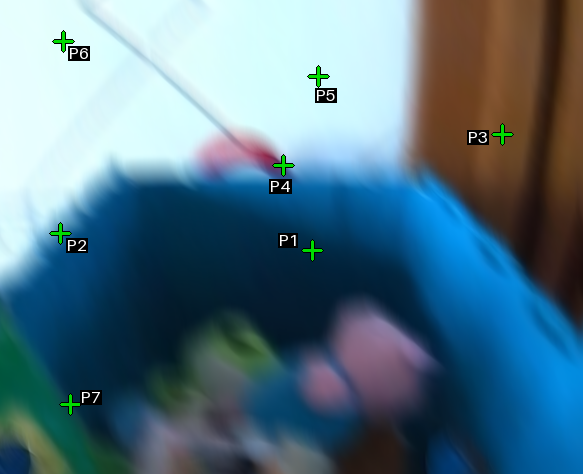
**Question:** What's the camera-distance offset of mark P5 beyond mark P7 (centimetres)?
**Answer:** 44.3 cm

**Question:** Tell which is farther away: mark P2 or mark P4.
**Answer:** mark P4

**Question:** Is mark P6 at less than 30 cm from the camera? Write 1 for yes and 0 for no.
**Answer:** 0

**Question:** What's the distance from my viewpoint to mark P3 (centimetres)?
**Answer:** 71.4 cm

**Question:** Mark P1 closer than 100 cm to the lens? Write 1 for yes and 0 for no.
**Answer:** 1

